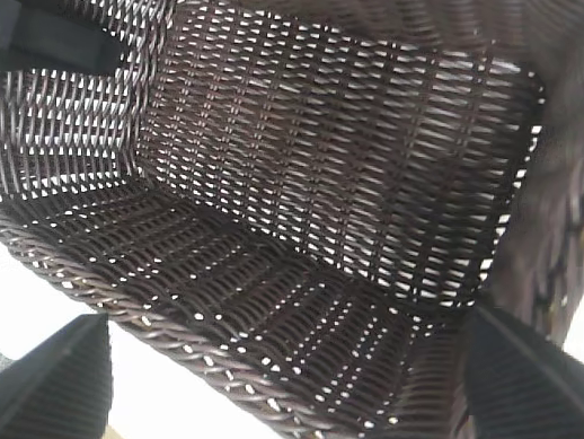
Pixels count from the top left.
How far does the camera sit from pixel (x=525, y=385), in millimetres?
Close to 97 mm.
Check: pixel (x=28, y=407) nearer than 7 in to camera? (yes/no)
yes
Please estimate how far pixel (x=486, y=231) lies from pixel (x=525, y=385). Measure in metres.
Around 0.182 m.
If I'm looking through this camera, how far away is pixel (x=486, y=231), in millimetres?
Pixel (x=486, y=231) sits about 270 mm away.
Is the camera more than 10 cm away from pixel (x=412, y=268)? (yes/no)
yes
